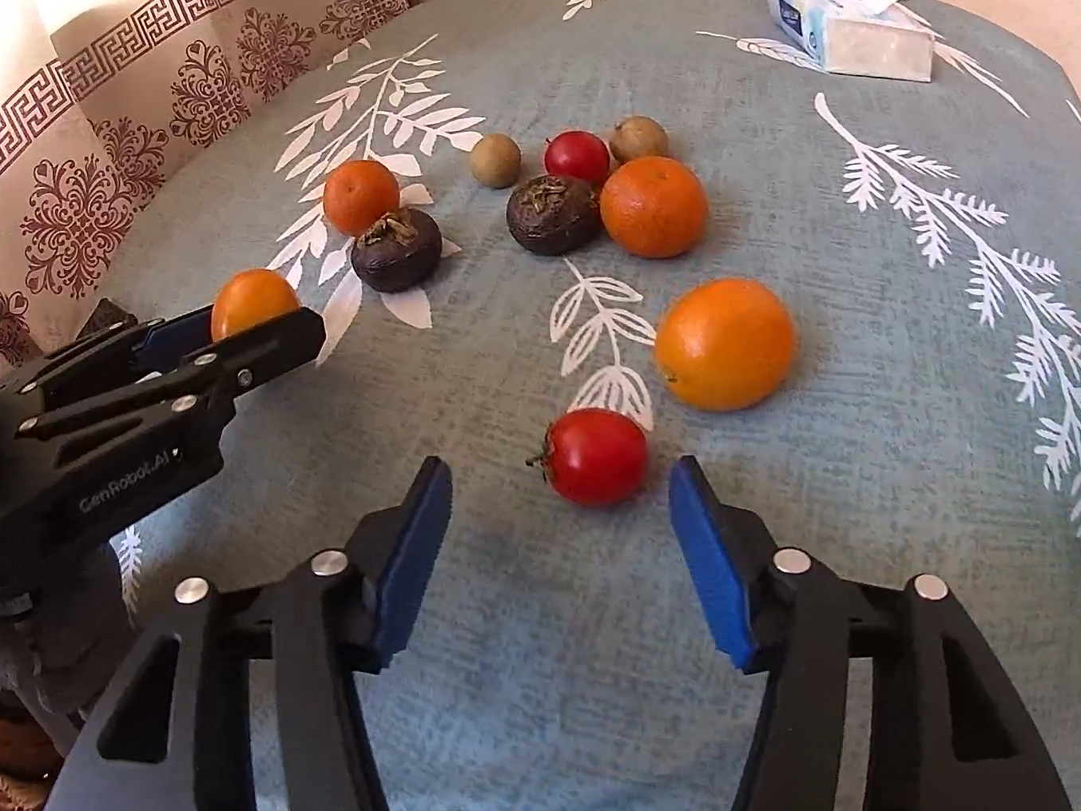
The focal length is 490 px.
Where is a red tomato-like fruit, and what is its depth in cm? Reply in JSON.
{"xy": [596, 455], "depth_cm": 12.0}
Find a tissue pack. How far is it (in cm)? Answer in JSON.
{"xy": [849, 25], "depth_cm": 22.1}
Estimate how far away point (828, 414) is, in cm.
13.1
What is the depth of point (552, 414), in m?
0.15
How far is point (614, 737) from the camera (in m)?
0.09
